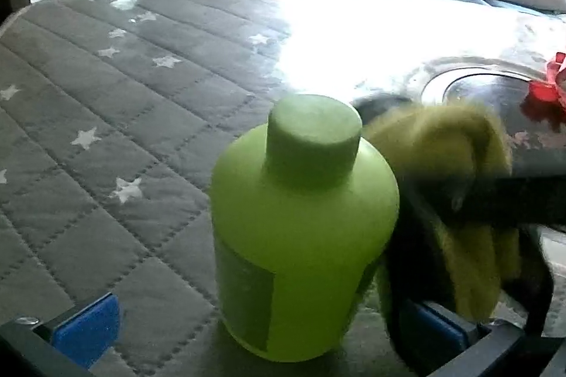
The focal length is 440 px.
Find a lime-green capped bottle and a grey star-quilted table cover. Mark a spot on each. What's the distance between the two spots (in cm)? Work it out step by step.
Lime-green capped bottle: pixel (300, 229), depth ≈ 13.1 cm
Grey star-quilted table cover: pixel (54, 152), depth ≈ 29.2 cm
Gap in the image plane ≈ 16.8 cm
Depth gap = 29.2 - 13.1 = 16.1 cm
Total distance = √(gap in the image plane² + depth gap²) = √(16.8² + 16.1²) = 23.3 cm
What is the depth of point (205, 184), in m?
0.28
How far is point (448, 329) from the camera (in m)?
0.10
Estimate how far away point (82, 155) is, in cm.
29.1
